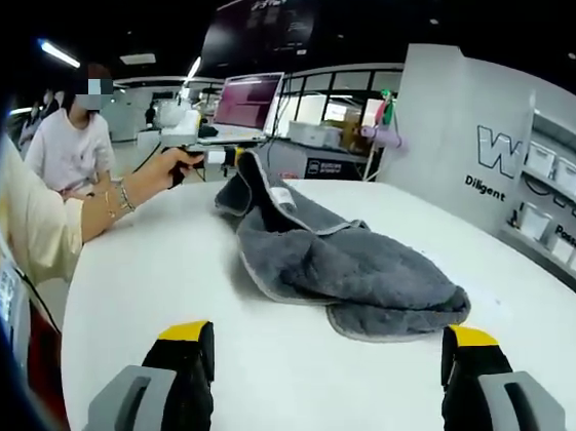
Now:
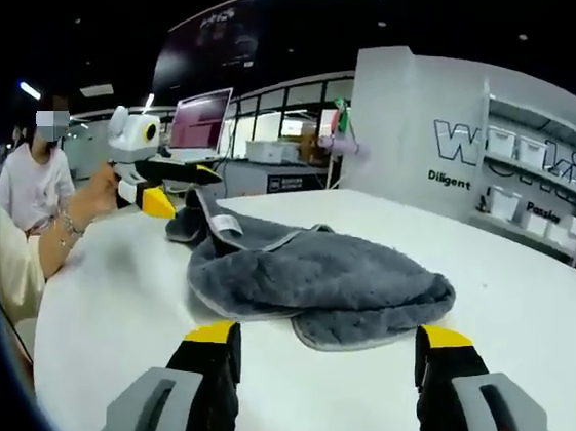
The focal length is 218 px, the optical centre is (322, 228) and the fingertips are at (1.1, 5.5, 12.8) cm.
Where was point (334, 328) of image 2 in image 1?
[363, 320]
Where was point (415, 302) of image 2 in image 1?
[435, 309]
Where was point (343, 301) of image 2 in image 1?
[374, 298]
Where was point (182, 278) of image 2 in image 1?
[228, 251]
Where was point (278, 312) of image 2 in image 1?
[316, 299]
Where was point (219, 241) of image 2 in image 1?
[277, 215]
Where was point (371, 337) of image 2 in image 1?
[392, 333]
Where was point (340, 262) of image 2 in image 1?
[375, 260]
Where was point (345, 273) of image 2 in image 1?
[378, 272]
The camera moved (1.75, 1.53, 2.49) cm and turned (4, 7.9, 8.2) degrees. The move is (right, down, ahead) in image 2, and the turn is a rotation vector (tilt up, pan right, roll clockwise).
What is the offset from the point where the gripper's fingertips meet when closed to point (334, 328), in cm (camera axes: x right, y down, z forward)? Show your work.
Same point in image 1: (363, 320)
Lens distortion: too large to triangulate
Depth by eye ≈ 19.3 cm
Right of the camera ≈ 1.1 cm
Down from the camera ≈ 9.6 cm
Offset = (right, down, depth) - fingertips = (1.1, 9.6, 19.3) - (1.1, 5.5, 12.8) = (0.0, 4.1, 6.5) cm
Between the fingers? no
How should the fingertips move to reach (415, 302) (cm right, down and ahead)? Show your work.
Same point in image 1: (435, 309)
Lens distortion: too large to triangulate
Depth by eye ≈ 21.5 cm
Right of the camera ≈ 10.2 cm
Down from the camera ≈ 8.2 cm
Offset = (right, down, depth) - fingertips = (10.2, 8.2, 21.5) - (1.1, 5.5, 12.8) = (9.1, 2.7, 8.7) cm
Between the fingers? no
